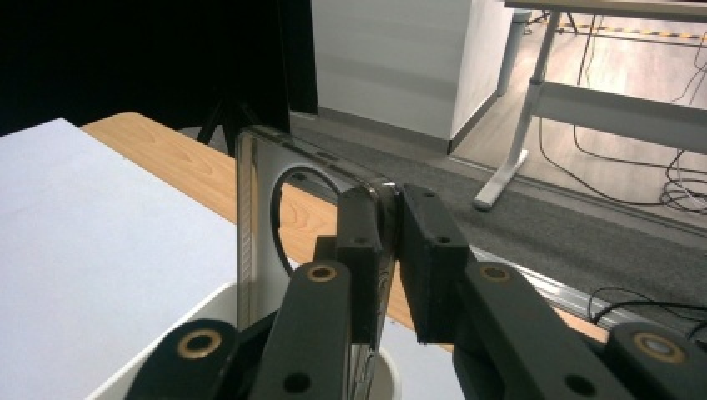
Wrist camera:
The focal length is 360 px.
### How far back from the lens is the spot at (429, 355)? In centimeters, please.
about 25.2 cm

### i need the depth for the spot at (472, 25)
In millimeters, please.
about 1397 mm

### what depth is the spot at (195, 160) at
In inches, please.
about 19.5 in

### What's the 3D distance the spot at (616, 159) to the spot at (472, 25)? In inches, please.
about 37.3 in

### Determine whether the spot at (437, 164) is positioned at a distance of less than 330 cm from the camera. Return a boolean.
true

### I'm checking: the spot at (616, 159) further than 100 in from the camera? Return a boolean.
false

